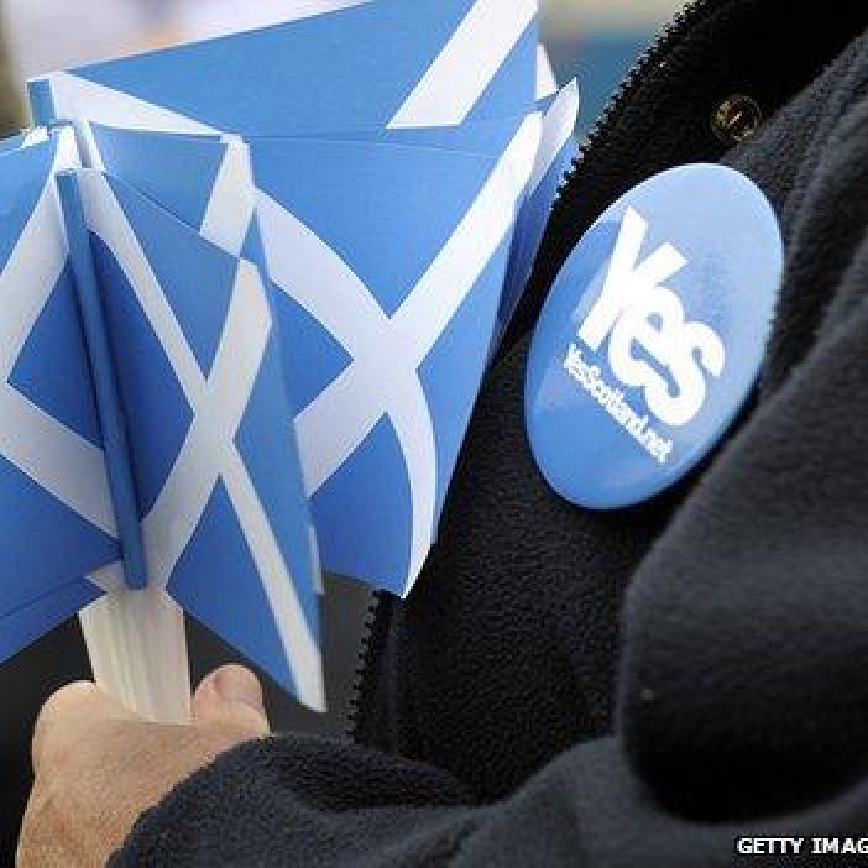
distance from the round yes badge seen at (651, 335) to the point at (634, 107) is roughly eight centimetres
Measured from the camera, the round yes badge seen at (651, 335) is sixty centimetres away.
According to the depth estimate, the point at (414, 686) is sixty-six centimetres from the camera.
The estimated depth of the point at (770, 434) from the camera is fifty-two centimetres.
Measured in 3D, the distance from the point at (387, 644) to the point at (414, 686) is three centimetres.
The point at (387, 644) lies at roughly sixty-nine centimetres from the camera.
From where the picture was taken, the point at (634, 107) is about sixty-six centimetres away.
